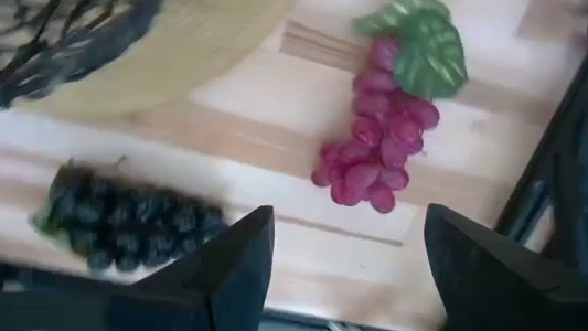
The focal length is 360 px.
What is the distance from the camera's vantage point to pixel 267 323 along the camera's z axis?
0.342 meters

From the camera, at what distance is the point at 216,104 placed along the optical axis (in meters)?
0.262

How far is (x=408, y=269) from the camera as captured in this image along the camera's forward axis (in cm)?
32.4

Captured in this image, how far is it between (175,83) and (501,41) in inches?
9.12

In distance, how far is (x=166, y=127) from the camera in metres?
0.269

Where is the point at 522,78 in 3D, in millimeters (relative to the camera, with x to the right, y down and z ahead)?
(169, -64, 252)

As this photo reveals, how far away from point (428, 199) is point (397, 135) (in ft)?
0.339

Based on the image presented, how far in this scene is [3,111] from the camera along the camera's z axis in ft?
0.867

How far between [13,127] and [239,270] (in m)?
0.279

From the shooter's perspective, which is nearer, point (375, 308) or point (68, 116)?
point (68, 116)

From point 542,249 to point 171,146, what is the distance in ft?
1.065

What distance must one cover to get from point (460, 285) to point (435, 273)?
0.013 metres

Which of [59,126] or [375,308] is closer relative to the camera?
[59,126]

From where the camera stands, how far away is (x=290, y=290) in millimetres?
333

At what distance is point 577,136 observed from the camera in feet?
0.806

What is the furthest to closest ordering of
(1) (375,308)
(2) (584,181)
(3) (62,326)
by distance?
(1) (375,308)
(2) (584,181)
(3) (62,326)

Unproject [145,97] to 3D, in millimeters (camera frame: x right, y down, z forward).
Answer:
(-105, -48, 259)

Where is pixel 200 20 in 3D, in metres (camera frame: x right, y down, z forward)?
(-0.061, -0.095, 0.237)

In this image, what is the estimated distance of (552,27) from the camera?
9.34 inches

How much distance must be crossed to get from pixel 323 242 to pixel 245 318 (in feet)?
0.783

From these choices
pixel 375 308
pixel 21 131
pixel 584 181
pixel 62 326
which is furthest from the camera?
pixel 375 308

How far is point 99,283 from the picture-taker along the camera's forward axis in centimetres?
32.6
